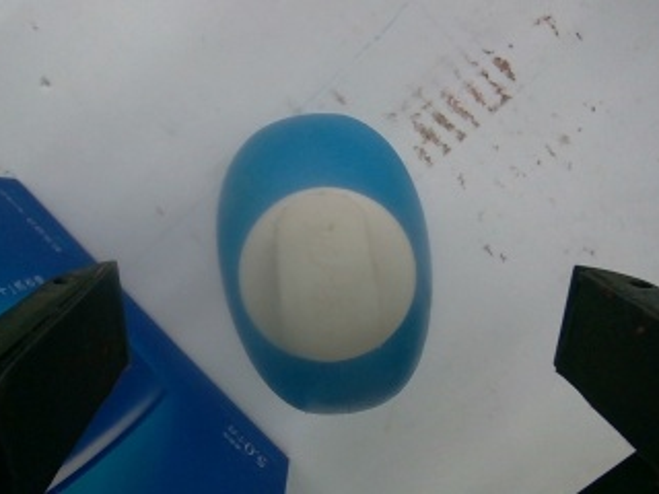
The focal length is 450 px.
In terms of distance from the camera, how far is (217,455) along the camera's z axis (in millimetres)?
223

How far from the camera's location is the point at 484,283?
0.275 metres

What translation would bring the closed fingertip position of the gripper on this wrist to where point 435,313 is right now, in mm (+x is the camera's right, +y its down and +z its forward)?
(62, 34, 162)

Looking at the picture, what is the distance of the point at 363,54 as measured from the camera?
0.257 meters

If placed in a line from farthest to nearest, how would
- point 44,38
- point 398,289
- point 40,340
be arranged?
point 44,38 > point 398,289 > point 40,340

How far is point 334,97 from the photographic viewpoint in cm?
25.9

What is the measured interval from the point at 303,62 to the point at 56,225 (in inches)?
6.86

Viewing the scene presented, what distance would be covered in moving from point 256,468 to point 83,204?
185 mm

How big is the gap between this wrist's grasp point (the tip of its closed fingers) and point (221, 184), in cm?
16.8

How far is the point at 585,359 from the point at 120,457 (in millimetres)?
166

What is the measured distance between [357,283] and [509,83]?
0.231 m

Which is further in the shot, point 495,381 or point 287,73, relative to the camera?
point 495,381

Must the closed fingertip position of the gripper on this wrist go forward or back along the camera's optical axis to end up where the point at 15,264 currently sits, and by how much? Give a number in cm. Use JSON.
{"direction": "forward", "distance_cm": 8.2}

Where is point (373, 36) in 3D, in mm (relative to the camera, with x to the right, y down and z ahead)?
(25, -121, 257)

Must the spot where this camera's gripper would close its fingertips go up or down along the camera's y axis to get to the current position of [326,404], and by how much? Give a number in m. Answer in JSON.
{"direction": "down", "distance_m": 0.032}

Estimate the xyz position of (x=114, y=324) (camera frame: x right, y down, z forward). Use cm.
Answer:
(-4.4, 1.6, 8.7)

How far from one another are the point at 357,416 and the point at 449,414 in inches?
2.26

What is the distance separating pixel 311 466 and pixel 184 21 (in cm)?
28.1

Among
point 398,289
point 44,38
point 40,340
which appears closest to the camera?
point 40,340

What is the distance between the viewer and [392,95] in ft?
0.855

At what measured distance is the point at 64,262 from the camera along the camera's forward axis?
0.756 feet

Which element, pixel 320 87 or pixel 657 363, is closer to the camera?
pixel 657 363

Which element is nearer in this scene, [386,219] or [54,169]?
[386,219]

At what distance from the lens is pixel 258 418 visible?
0.910 feet

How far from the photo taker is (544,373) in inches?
11.12

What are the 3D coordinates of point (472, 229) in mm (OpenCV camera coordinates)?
(84, -10, 271)

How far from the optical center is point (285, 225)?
0.080m
